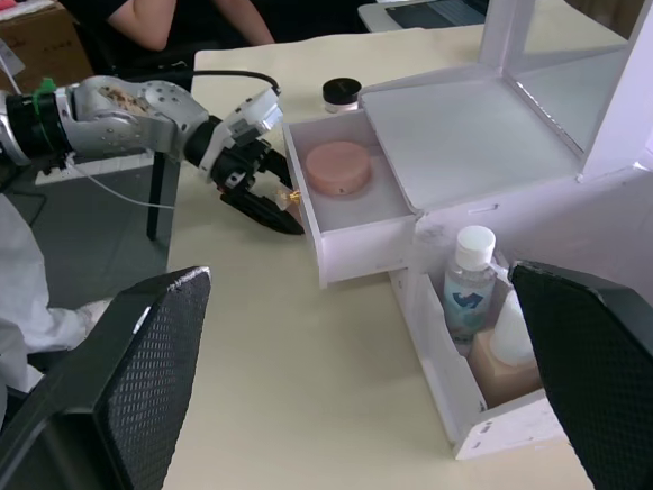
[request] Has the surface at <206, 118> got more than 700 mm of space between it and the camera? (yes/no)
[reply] no
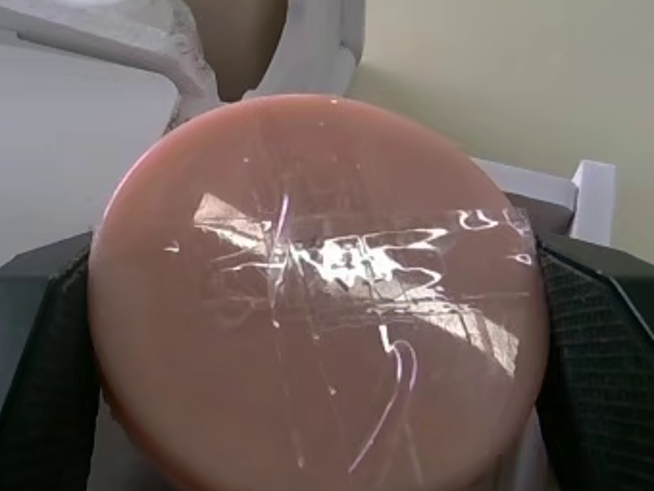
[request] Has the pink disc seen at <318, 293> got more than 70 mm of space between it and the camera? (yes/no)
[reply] yes
